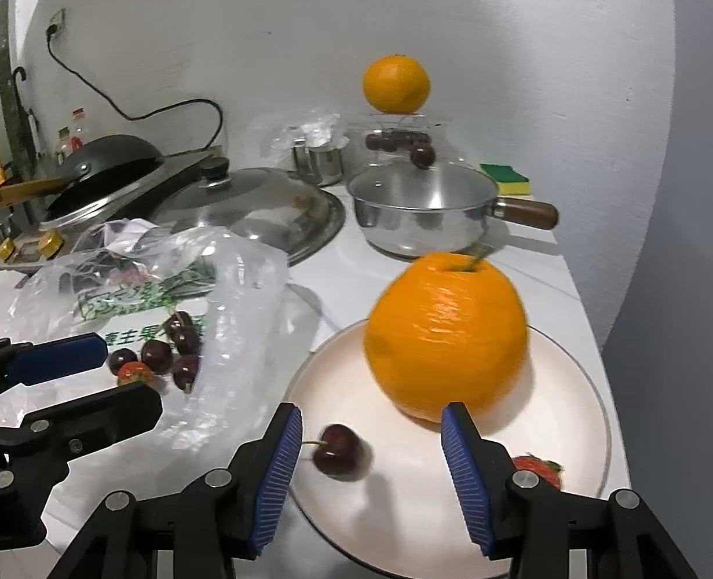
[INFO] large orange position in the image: 445,338
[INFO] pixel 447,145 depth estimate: 59 cm
